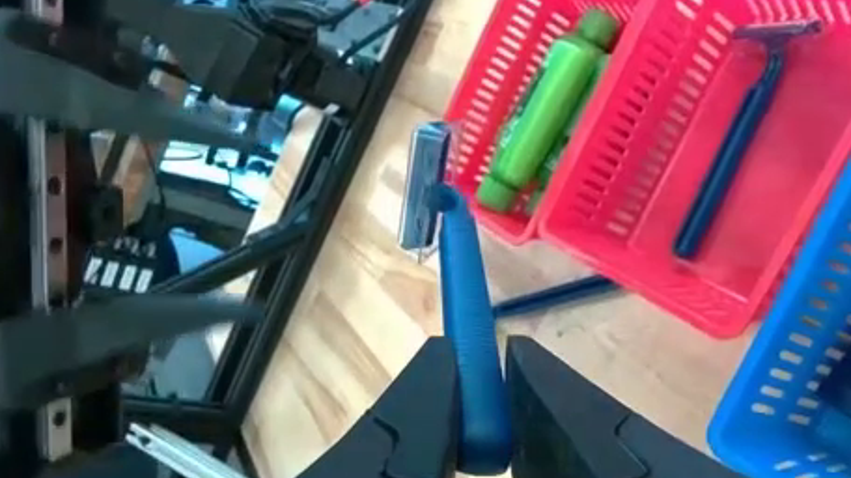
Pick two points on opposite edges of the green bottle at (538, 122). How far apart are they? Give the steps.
Real size ≈ 12.9 cm
Edges: (488, 209), (602, 11)
Apparent size = √((602 - 488)² + (209 - 11)²) = 228 px
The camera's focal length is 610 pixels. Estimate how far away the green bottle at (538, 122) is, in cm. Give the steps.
Distance = focal length × real size / apparent size = 610 × 12.9 / 228 = 34.5 cm
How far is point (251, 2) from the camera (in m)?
0.454
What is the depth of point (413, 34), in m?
0.547
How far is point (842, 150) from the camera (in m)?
0.199
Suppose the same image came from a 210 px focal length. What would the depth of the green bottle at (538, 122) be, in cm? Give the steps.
Distance = focal length × real size / apparent size = 210 × 12.9 / 228 = 11.9 cm
